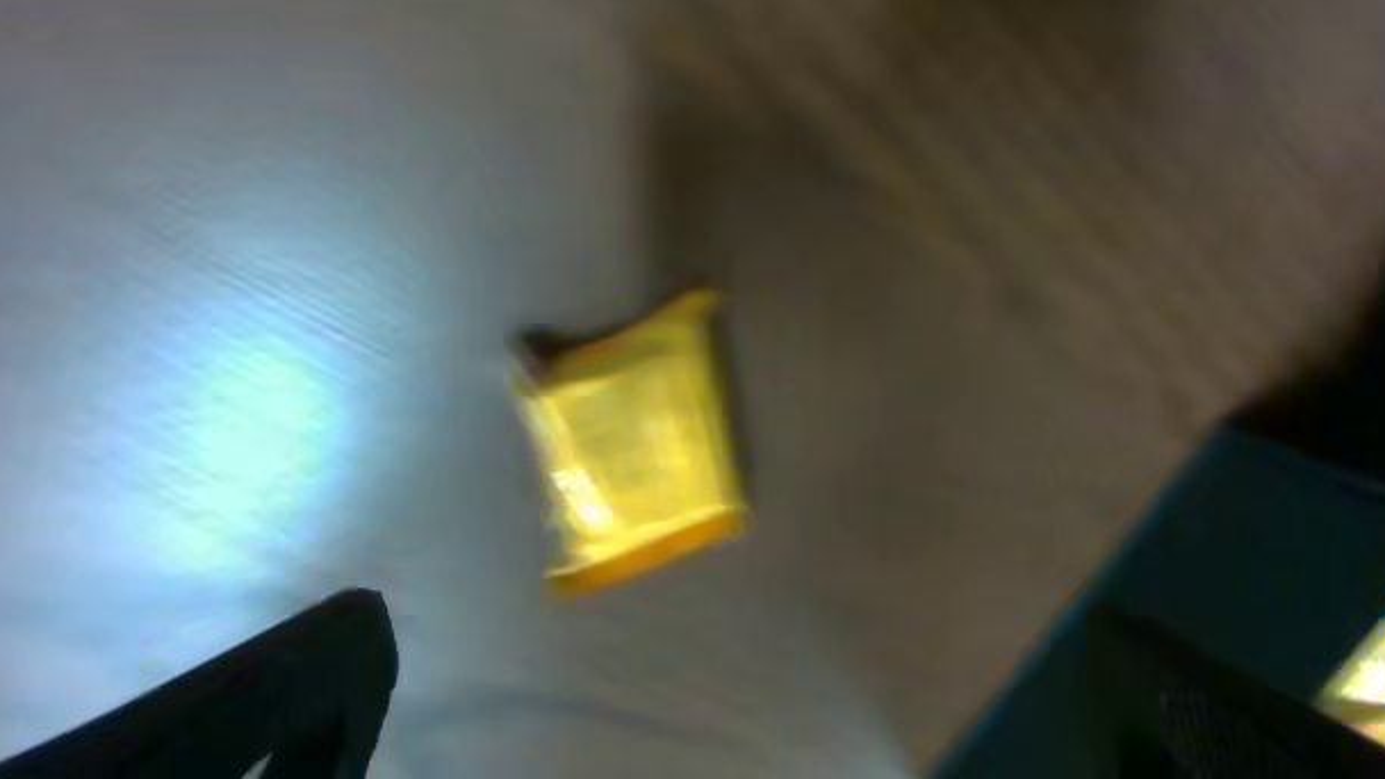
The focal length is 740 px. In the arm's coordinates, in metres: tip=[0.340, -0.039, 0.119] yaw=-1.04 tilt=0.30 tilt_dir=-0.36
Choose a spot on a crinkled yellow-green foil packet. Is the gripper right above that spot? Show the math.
Crinkled yellow-green foil packet: at (623, 395)
Going straight down, the gripper lands at: (630, 397)
Gap right in the image ≈ -0.002 m
Gap up in the image ≈ 0.001 m
Image right, in the arm's axes = (cos(yaw), sin(yaw)) = (cos(-1.04), sin(-1.04)) = (0.506, -0.862)
Image up, in the arm's axes = (-sin(yaw), cos(yaw)) = (0.862, 0.506)
Move = gap right × image right + gap up × image up = -0.002 × (0.506, -0.862) + 0.001 × (0.862, 0.506) = (0.000, 0.002) m
Target = tip + move = (0.340, -0.039) + (0.000, 0.002) = (0.340, -0.037) m
Distance to move = √(0.000² + 0.002²) = 0.002 m
Lined up (within 0.02 m)? 0.002 < 0.02, so yes
